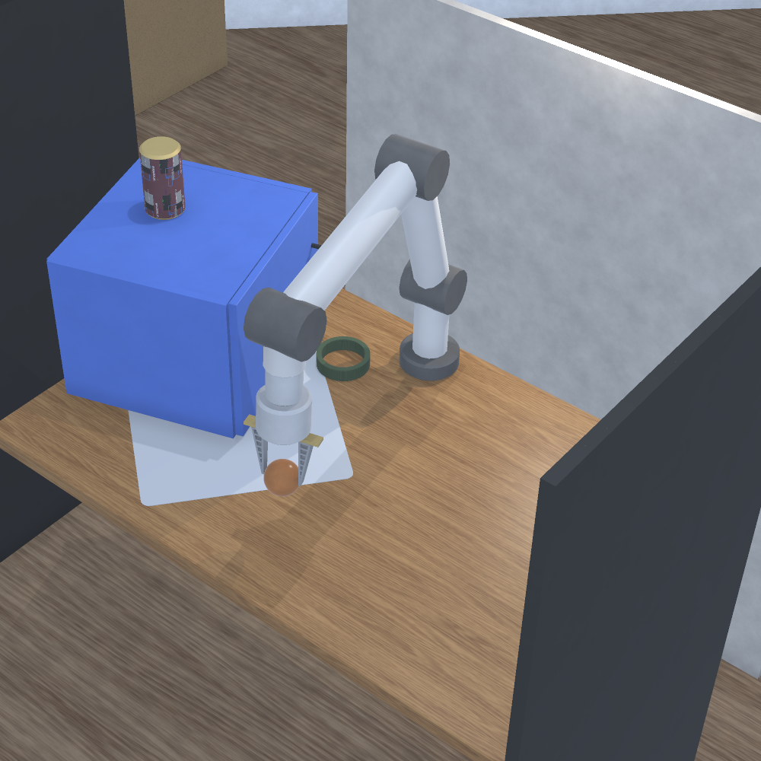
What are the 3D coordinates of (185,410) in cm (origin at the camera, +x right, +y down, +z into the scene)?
(-31.9, 4.9, 246.9)

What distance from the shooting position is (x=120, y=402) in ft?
8.241

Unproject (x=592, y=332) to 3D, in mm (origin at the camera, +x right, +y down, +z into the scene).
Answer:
(395, -90, 2814)

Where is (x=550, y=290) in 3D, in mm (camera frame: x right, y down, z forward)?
(319, -169, 2828)

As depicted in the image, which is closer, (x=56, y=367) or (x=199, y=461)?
(x=199, y=461)

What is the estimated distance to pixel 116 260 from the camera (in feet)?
7.787

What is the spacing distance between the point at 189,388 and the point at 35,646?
88.7 centimetres

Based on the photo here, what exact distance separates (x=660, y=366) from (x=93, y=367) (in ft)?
3.495

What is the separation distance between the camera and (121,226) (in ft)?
8.021

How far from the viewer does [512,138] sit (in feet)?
8.845

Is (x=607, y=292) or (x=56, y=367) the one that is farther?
(x=56, y=367)

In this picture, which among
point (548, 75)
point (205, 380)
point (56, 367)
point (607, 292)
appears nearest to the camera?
point (205, 380)

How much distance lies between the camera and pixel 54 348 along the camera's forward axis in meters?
3.048

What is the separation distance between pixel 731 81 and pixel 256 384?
2.885 m

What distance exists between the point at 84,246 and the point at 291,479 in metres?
0.520

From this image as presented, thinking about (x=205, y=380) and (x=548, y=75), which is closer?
(x=205, y=380)

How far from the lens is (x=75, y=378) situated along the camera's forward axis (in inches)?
99.01

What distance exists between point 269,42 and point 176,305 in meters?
2.830

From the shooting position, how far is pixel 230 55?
4902 mm

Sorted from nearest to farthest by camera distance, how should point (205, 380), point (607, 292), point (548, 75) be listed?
point (205, 380) < point (548, 75) < point (607, 292)

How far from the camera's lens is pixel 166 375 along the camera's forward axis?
95.79 inches

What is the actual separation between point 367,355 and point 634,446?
89.3 cm

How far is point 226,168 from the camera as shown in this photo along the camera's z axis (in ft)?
14.399
